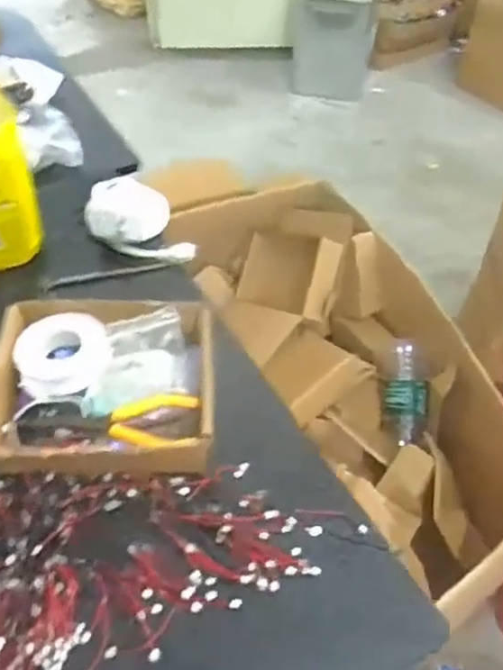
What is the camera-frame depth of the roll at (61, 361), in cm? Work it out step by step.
Opposite edges: (12, 355), (111, 355)
Real size across the view ≈ 8.1 cm
Size in pixels = 111 − 12 = 99 px
Focal length ≈ 690 px
Distance from the camera = focal length × real size / size in pixels = 690 × 8.1 / 99 = 56.5 cm
